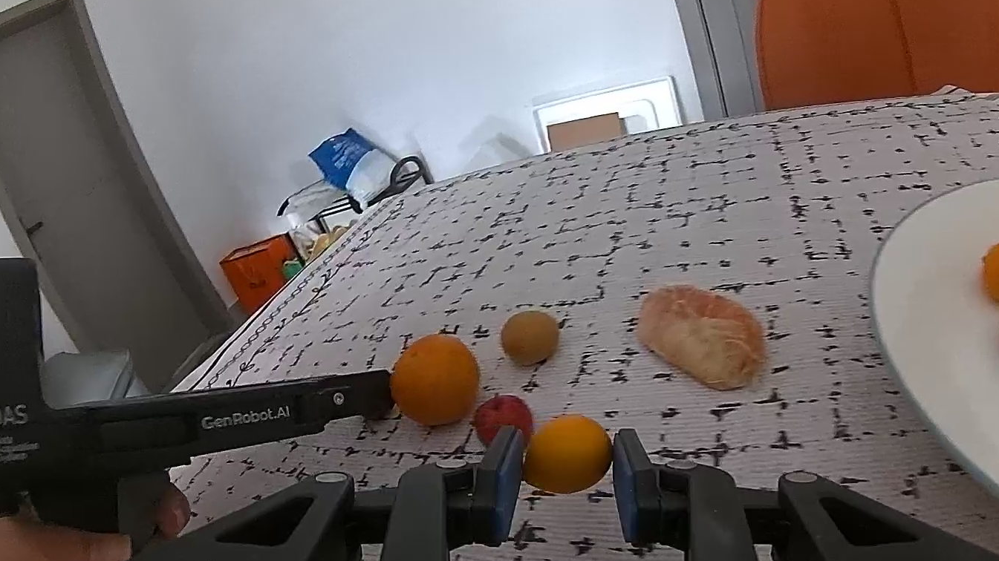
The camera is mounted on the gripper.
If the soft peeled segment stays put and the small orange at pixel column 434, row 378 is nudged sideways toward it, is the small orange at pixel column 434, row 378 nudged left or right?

right

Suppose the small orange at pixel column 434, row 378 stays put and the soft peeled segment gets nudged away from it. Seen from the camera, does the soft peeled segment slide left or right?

right

